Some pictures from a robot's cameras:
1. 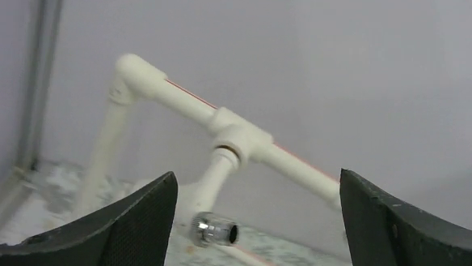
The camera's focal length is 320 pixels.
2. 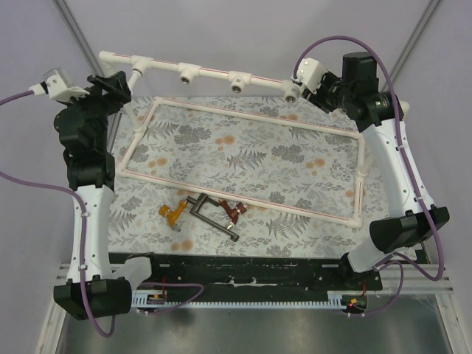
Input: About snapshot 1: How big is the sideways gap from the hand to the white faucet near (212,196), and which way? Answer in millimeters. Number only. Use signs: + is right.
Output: -38
